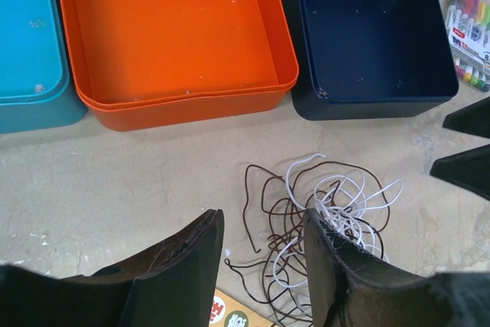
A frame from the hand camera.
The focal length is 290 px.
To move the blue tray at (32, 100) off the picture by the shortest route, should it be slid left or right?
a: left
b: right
a

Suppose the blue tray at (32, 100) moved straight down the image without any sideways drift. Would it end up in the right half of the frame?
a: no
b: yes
a

